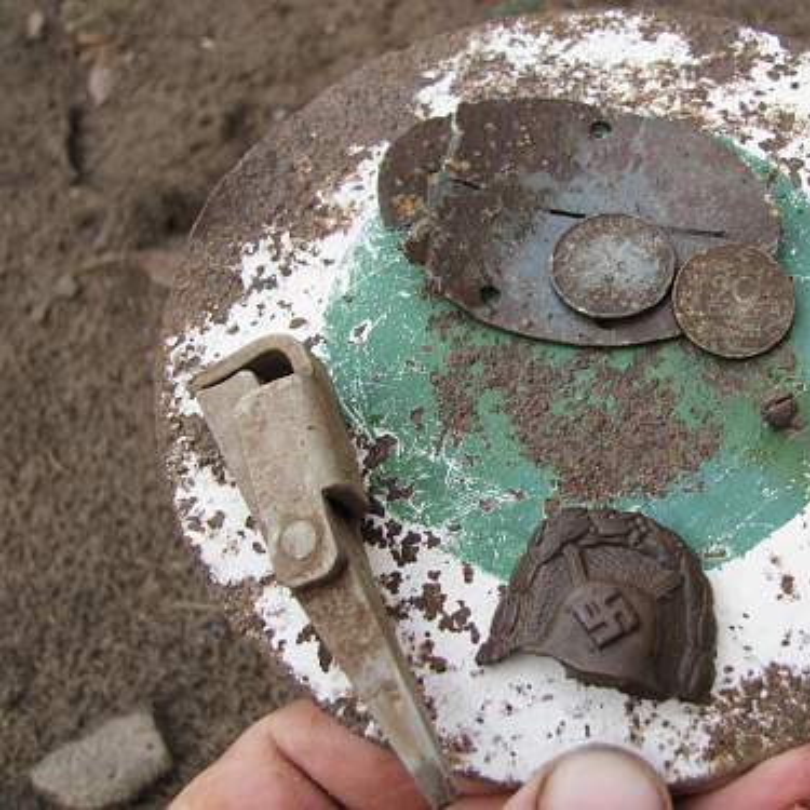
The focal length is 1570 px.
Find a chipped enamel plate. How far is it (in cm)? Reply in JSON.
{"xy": [783, 510], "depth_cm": 27.2}
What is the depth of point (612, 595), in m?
0.255
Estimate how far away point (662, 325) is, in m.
0.282
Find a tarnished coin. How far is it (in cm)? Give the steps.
Pixel: (733, 301)
Endpoints: (675, 286), (793, 316)
Span in pixels = √((793 - 675)² + (316 - 286)²) = 122 px
Real span ≈ 2.2 cm
Distance = focal length · real span / span in pixels = 1570 · 2.2 / 122 = 28.3 cm
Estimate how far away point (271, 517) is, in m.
0.259
